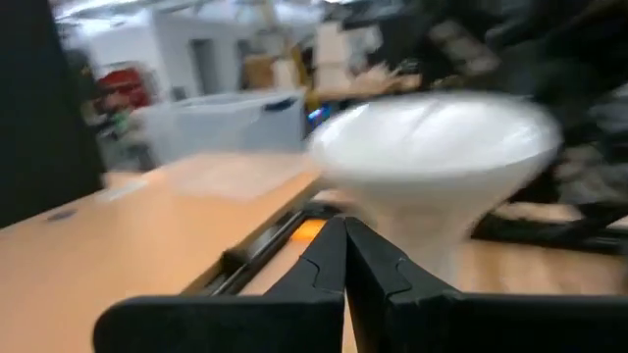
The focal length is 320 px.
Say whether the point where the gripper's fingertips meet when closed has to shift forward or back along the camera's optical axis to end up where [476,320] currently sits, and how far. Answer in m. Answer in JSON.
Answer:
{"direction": "back", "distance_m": 0.074}

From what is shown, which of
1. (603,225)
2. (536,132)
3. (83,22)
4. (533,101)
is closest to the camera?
(536,132)

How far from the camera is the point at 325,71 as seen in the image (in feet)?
8.501

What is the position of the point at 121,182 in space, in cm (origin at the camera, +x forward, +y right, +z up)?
(122.0, -75.6, -1.3)

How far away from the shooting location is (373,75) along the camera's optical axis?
8.768 feet

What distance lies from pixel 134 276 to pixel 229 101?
605 mm

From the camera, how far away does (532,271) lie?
0.516 meters

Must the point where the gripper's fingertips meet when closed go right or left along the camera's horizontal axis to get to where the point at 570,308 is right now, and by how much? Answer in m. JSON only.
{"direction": "right", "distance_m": 0.018}

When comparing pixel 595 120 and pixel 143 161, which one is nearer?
pixel 595 120

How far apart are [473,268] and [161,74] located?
5.552 metres

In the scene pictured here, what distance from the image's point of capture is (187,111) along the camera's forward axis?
855 mm

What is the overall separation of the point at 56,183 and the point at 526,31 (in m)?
1.275

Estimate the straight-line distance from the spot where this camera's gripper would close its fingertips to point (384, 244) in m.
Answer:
0.028

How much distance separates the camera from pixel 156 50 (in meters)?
4.909

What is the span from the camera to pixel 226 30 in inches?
202.85

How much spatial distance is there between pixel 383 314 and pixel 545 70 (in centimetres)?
21.3

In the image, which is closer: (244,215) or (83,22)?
(244,215)

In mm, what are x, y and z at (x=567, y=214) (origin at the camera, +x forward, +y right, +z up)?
(644, 515, -71)

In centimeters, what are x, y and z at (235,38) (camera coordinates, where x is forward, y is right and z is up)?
(519.8, -132.4, 231.7)

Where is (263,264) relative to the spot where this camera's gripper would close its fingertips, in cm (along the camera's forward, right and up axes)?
(50.1, -11.2, -14.4)

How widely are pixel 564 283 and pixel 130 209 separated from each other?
1040 mm

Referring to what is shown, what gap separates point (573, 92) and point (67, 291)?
0.771 metres

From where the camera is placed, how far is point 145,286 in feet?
1.862

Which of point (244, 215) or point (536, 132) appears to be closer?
point (536, 132)

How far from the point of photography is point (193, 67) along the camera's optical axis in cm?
518.3

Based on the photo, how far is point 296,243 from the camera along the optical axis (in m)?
0.678

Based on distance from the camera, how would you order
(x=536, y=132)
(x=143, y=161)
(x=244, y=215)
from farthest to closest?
1. (x=143, y=161)
2. (x=244, y=215)
3. (x=536, y=132)
